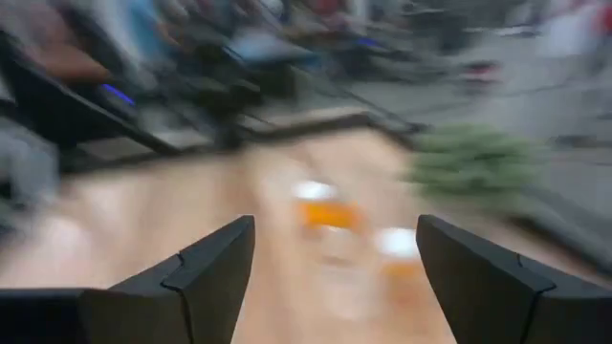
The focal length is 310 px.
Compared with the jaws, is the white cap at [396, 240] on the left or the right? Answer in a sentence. The side of the gripper that the white cap at [396, 240] is on is the right.
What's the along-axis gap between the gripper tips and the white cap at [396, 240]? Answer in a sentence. The forward distance from the fingertips along the gripper's pointing direction to the white cap at [396, 240] is 6.9 in.
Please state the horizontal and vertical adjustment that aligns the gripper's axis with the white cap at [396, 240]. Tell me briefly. It's 3.1 in right and 4.6 in down.
